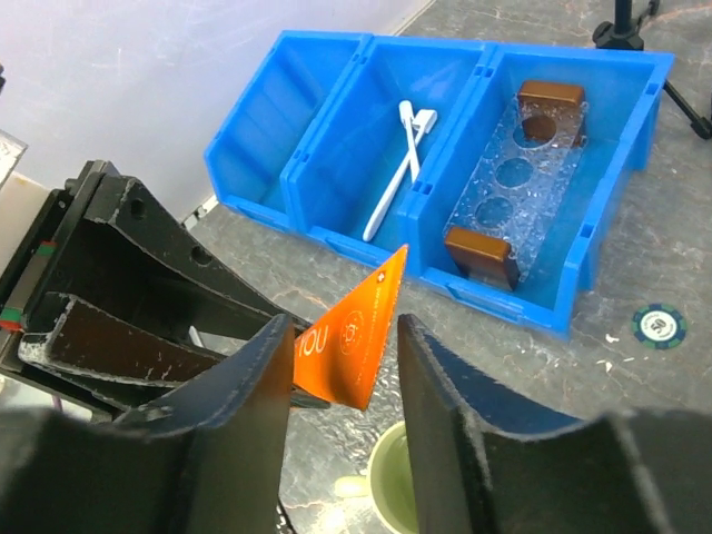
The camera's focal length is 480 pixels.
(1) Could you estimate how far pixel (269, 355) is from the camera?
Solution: Looks like 4.1 in.
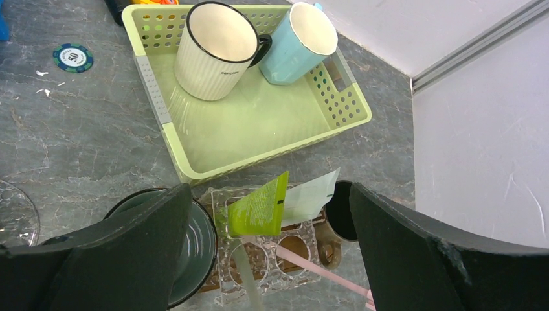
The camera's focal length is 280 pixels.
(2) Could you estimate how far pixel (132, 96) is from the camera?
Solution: Looks like 14.0 in.
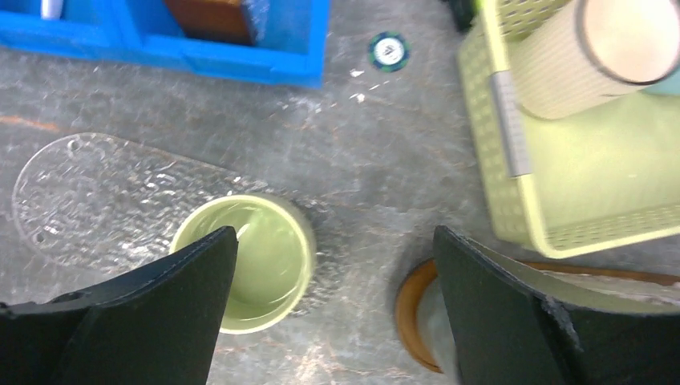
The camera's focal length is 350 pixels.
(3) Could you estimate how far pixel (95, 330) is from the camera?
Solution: Looks like 2.5 in.
